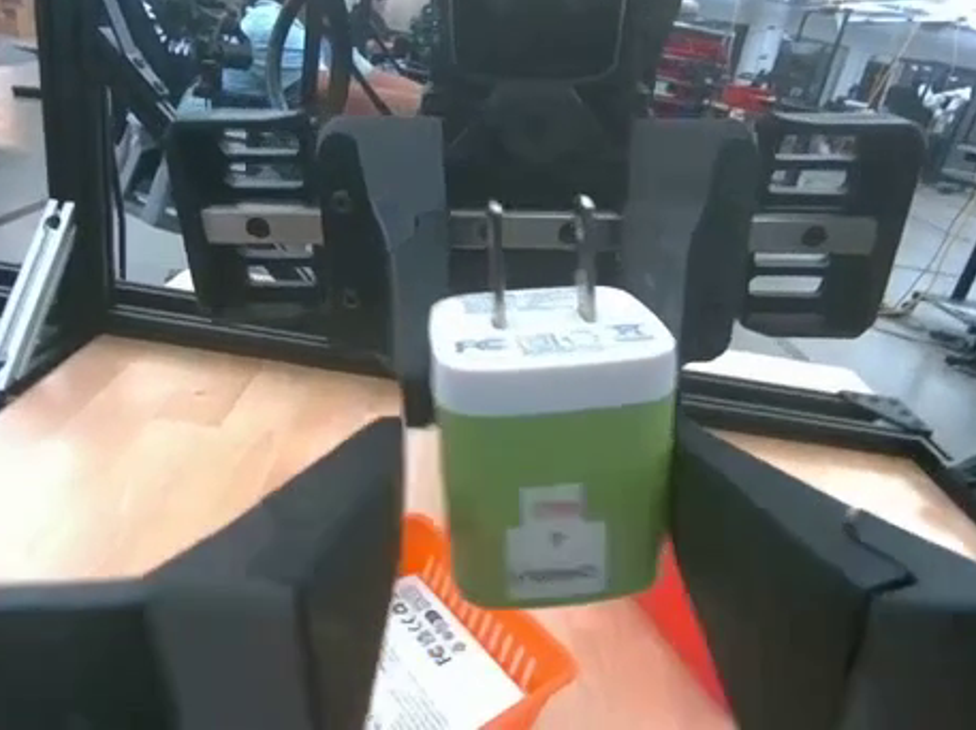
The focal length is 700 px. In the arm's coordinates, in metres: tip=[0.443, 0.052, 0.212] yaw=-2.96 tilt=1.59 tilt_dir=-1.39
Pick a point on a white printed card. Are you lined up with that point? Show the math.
White printed card: at (441, 645)
Spot straight below the gripper: below the image
Gap right in the image ≈ 0.000 m
Gap up in the image ≈ 0.141 m
Image right, in the arm's axes = (cos(yaw), sin(yaw)) = (cos(-2.96), sin(-2.96)) = (-0.984, -0.181)
Image up, in the arm's axes = (-sin(yaw), cos(yaw)) = (0.181, -0.984)
Move = gap right * image right + gap up * image up = 0.000 * (-0.984, -0.181) + 0.141 * (0.181, -0.984) = (0.026, -0.139) m
Target = tip + move = (0.443, 0.052) + (0.026, -0.139) = (0.469, -0.087) m
Length of the move = sqrt(0.026^2 + (-0.139)^2) = 0.141 m
Lined up (within 0.02 m)? 0.141 >= 0.02, so no
